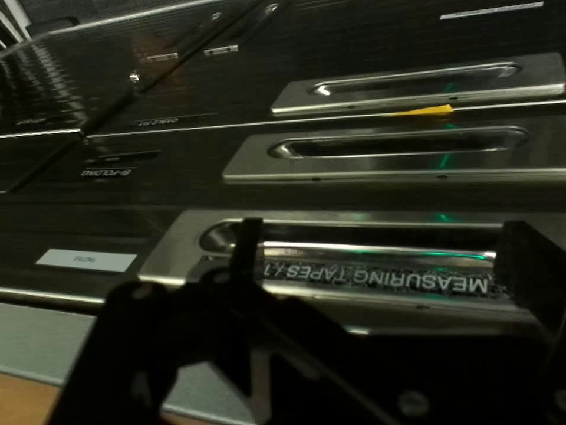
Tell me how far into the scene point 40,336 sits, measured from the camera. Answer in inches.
8.8in
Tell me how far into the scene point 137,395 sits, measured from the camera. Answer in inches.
3.1in
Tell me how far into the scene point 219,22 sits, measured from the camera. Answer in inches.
31.3in
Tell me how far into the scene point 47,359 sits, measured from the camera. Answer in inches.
8.2in
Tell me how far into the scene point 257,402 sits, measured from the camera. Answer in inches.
4.1in
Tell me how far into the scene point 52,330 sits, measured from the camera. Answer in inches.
8.9in
